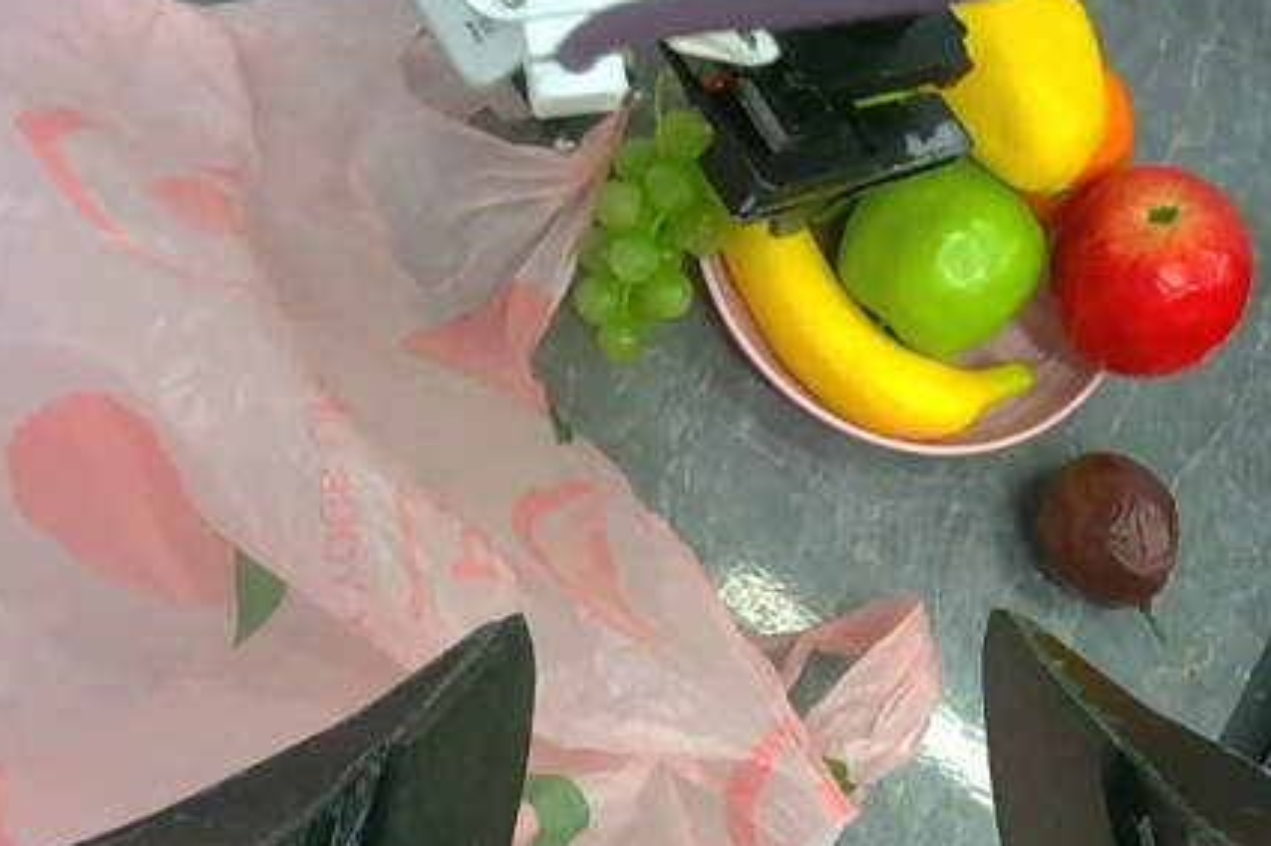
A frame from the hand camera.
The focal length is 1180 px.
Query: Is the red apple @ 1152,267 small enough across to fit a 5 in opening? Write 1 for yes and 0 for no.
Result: 1
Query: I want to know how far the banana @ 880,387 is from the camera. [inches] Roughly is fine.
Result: 18 in.
